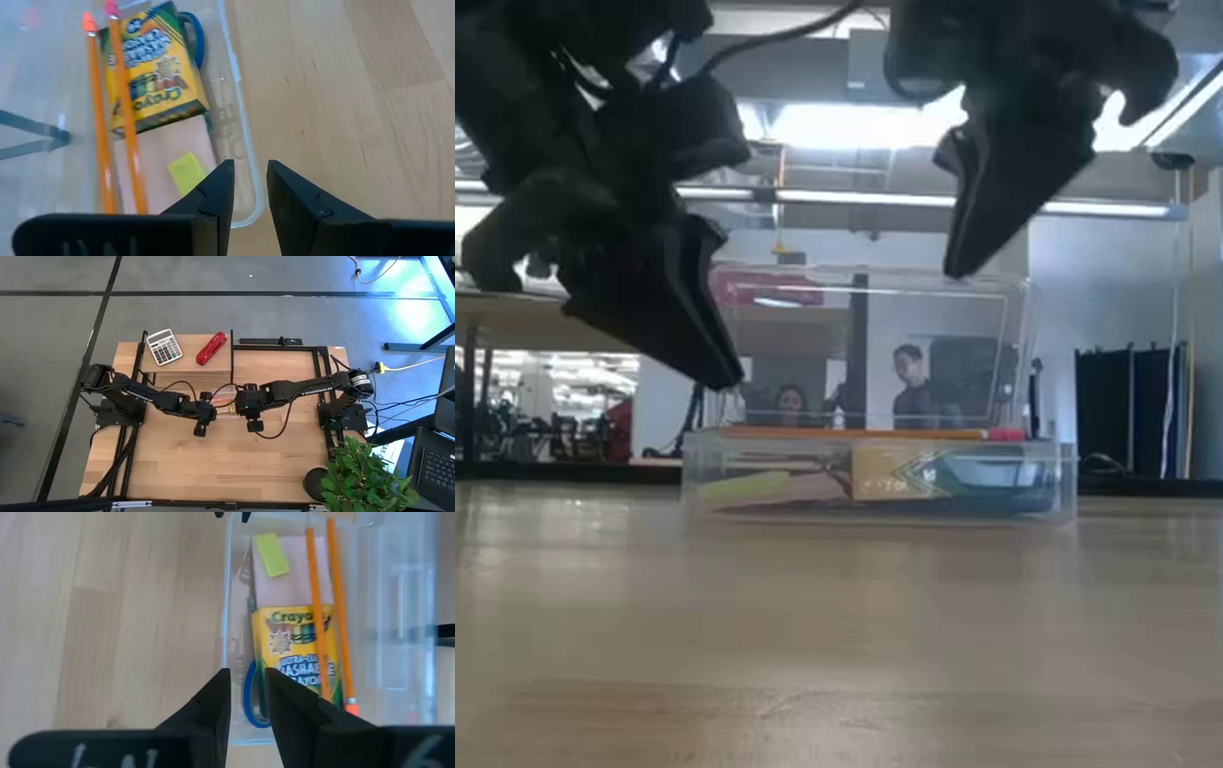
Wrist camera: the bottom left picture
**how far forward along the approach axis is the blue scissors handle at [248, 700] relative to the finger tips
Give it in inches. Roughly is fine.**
To be level with the blue scissors handle at [248, 700], the gripper must still advance 4 inches.

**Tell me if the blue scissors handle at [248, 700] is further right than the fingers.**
yes

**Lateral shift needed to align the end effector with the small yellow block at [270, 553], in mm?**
Laterally, the small yellow block at [270, 553] lies away from the gripper tips by 35 millimeters right.

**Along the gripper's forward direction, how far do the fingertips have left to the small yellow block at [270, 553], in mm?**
Depth-wise, along the approach, the small yellow block at [270, 553] lies in front of the fingers by 153 millimeters.

